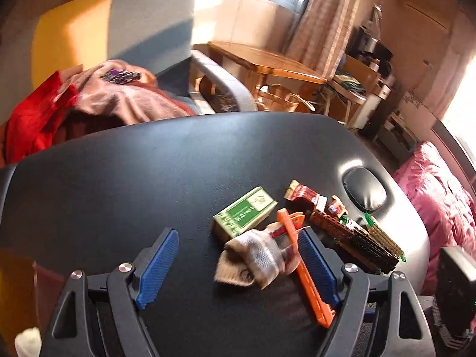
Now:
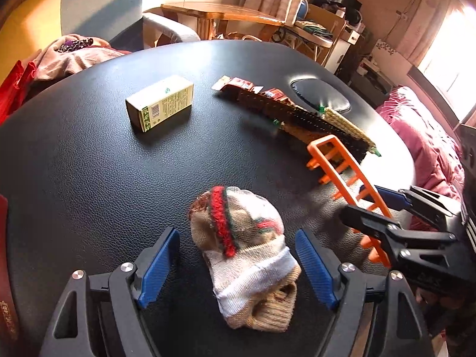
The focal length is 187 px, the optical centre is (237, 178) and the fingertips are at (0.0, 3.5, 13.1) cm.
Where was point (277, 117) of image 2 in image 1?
[336, 237]
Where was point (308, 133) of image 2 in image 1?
[357, 252]
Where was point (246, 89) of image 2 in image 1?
[315, 206]
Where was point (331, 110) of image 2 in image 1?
[375, 221]
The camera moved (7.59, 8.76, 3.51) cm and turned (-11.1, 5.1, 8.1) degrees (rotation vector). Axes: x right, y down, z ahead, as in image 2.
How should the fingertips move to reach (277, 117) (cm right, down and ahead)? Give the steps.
Match in image 1: (336, 237)
Lens distortion: too large to triangulate
Depth: about 19.8 cm
Right of the camera: about 4.4 cm
Down from the camera: about -6.8 cm
Offset = (right, down, depth) - fingertips = (4.4, -6.8, 19.8) - (0.0, 3.5, 13.1) = (4.4, -10.3, 6.7) cm
Between the fingers? no
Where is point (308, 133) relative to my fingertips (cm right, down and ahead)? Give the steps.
Match in image 1: (357, 252)
Lens distortion: too large to triangulate
Depth: about 20.0 cm
Right of the camera: about 8.1 cm
Down from the camera: about -5.1 cm
Offset = (right, down, depth) - fingertips = (8.1, -5.1, 20.0) - (0.0, 3.5, 13.1) = (8.1, -8.6, 6.9) cm
Between the fingers? no
